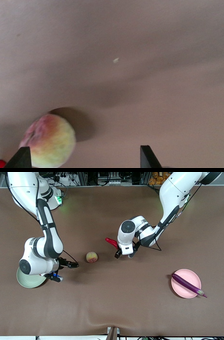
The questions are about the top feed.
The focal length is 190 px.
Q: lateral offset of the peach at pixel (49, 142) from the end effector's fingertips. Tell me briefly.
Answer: Roughly 2.1 inches left for the peach at pixel (49, 142).
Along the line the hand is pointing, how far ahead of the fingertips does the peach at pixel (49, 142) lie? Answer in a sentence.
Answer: I'd say 3.2 inches.
